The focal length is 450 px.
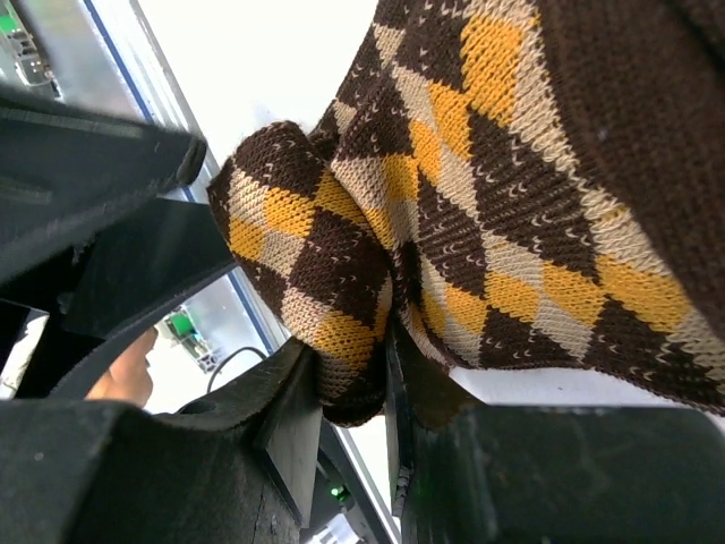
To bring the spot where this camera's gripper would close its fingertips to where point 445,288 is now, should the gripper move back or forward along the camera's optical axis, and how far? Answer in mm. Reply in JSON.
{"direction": "back", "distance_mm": 36}

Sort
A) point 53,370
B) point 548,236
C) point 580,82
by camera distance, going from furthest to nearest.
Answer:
point 53,370 > point 548,236 > point 580,82

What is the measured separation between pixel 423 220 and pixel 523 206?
0.104ft

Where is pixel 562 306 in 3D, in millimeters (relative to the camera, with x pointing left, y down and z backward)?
(-38, 7, -89)

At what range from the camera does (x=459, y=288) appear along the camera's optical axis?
109mm

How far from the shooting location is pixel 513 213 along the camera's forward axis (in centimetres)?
8.3

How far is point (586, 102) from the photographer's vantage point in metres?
0.06

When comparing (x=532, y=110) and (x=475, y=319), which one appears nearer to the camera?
(x=532, y=110)

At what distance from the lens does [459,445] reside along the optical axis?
1.38 inches

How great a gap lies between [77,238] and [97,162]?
1.9 centimetres

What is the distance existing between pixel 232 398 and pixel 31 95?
0.10 metres

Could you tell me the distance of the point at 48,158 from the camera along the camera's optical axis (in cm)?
10.6

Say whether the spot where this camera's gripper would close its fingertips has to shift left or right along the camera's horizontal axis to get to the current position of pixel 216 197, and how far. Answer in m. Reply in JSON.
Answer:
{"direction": "left", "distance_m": 0.037}

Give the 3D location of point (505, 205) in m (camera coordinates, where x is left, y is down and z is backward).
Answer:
(-0.025, -0.012, -0.084)

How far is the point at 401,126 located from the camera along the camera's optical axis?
9.8 centimetres

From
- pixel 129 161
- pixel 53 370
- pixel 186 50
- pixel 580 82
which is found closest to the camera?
pixel 580 82

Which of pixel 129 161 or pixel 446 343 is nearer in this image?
pixel 129 161

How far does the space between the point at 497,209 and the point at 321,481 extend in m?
0.31

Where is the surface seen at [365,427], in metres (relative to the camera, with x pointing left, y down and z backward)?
(0.004, 0.095, -0.267)

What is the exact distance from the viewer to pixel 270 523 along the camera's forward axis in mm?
74

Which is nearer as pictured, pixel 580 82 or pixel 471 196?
pixel 580 82

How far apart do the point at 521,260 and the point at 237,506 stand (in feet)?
0.22

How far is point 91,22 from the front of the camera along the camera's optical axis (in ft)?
0.96

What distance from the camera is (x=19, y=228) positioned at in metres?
0.10

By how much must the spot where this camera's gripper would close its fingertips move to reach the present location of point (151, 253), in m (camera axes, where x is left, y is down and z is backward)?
(0.077, -0.025, -0.016)

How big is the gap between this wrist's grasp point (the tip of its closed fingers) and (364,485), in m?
0.24

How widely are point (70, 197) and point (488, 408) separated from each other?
10.8 centimetres
